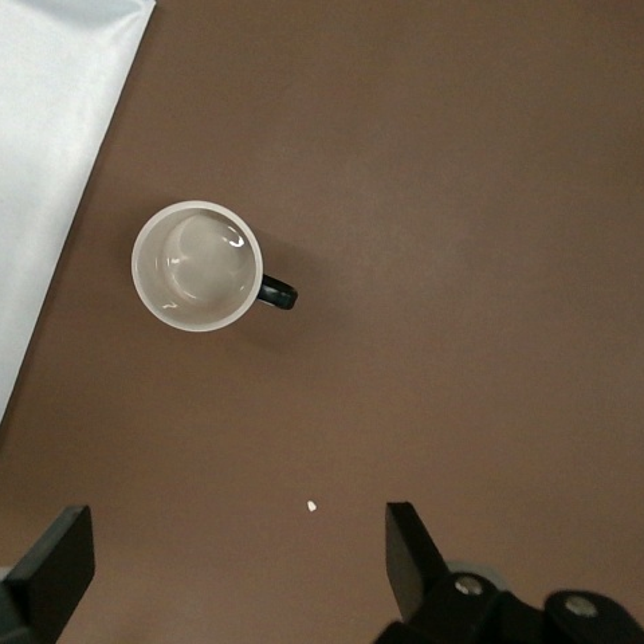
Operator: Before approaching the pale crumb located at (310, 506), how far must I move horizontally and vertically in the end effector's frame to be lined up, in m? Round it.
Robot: You'd move 0.05 m right and 0.15 m down.
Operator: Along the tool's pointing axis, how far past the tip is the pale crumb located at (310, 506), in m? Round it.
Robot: Looks like 0.32 m.
